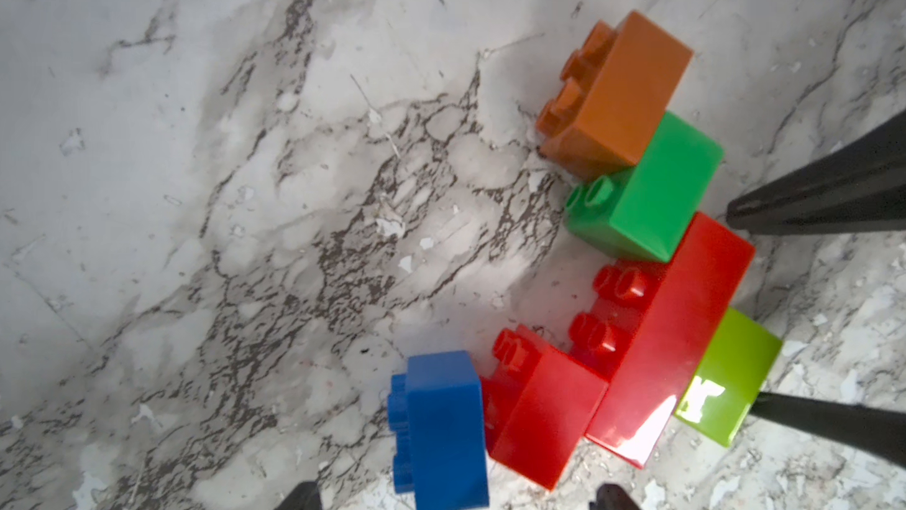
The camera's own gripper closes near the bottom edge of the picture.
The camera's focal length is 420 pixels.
What side-to-side motion aligns the claw with the orange brick at (620, 78)?
42 mm to the right
What is the current distance between the fingertips and the lime green brick at (741, 355)?
90 mm
lateral offset of the blue brick at (434, 402) from the gripper fingers?
5 mm to the left
Would the gripper still be short of the orange brick at (620, 78) after advancing 80 mm in the direction it points?
No
